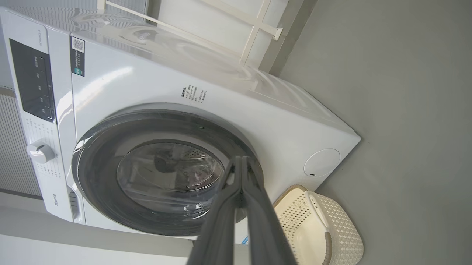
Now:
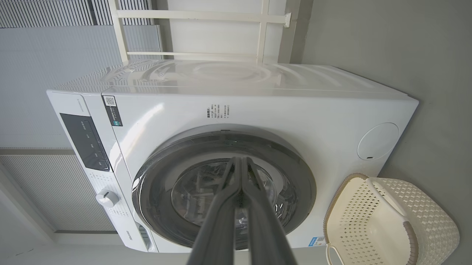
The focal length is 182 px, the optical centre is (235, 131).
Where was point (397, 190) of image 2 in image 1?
[326, 206]
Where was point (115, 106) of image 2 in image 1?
[82, 52]
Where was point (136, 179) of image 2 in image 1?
[83, 139]
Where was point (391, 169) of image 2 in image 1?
[326, 188]
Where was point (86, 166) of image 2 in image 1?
[25, 110]
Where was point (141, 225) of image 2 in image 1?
[73, 191]
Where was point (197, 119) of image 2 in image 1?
[169, 95]
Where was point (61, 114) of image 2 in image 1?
[11, 40]
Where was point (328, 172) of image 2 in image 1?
[275, 178]
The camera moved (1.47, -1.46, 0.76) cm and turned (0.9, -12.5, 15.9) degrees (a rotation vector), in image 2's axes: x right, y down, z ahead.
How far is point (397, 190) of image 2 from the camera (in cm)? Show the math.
Same point in image 1: (326, 206)
Lens distortion: too large to triangulate
Depth ≈ 34.4 cm
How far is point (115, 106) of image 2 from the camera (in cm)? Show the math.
Same point in image 1: (82, 52)
Lens distortion: too large to triangulate
Depth ≈ 34.1 cm
